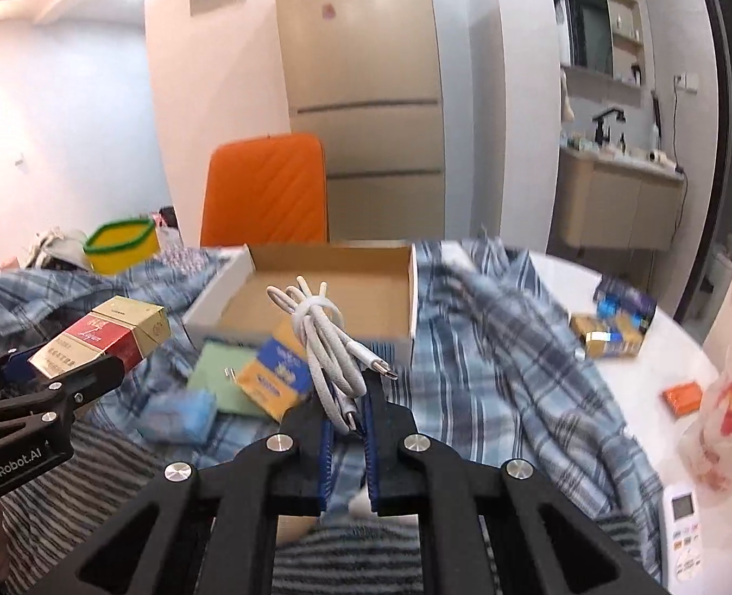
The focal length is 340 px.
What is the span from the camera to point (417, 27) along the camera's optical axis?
2.622 feet

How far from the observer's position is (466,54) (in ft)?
4.034

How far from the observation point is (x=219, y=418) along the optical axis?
260mm

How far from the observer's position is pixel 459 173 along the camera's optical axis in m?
1.572

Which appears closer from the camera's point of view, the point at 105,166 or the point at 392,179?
the point at 392,179

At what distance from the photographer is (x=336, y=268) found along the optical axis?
0.459 metres

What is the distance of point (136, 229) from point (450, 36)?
1.556 m

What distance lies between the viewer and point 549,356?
0.861 feet

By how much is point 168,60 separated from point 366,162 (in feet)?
4.346

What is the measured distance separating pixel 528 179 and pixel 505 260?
899mm

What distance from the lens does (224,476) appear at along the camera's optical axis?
62mm

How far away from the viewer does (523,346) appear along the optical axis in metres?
0.285

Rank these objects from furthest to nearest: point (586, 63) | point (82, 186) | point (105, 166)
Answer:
point (105, 166), point (82, 186), point (586, 63)

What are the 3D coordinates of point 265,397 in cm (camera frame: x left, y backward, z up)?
(7.8, -24.7, -7.9)

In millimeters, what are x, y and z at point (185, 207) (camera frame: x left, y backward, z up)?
(1047, -1689, 527)

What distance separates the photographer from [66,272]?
293 mm

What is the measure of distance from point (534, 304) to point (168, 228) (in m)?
2.776

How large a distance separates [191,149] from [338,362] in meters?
1.866

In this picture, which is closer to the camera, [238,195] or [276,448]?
[276,448]

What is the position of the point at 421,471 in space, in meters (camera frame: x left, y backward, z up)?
(-0.013, -0.068, -0.040)

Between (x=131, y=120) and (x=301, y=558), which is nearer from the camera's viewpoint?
(x=301, y=558)

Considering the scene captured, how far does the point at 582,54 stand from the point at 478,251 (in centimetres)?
157.6

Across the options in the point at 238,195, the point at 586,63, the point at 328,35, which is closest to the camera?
the point at 238,195
